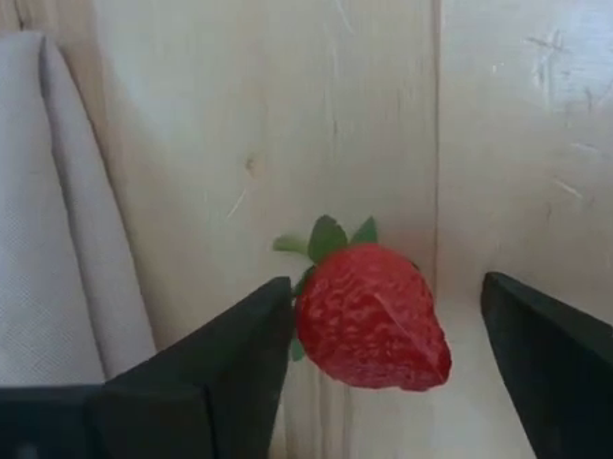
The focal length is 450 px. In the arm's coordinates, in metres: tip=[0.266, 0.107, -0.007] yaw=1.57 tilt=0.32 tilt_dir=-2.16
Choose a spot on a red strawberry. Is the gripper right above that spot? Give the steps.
Red strawberry: at (366, 317)
Going straight down, the gripper lands at: (390, 292)
Error right in the picture ≈ -0.001 m
Error up in the picture ≈ 0.002 m
Picture right, in the arm's axes = (cos(yaw), sin(yaw)) = (cos(1.57), sin(1.57)) = (0.001, 1.000)
Picture up, in the arm's axes = (-sin(yaw), cos(yaw)) = (-1.000, 0.001)
Move = error right × picture right + error up × picture up = -0.001 × (0.001, 1.000) + 0.002 × (-1.000, 0.001) = (-0.002, -0.001) m
Target = tip + move = (0.266, 0.107) + (-0.002, -0.001) = (0.264, 0.106) m
Distance to move = √((-0.002)² + (-0.001)²) = 0.002 m
Lined up (within 0.02 m)? 0.002 < 0.02, so yes
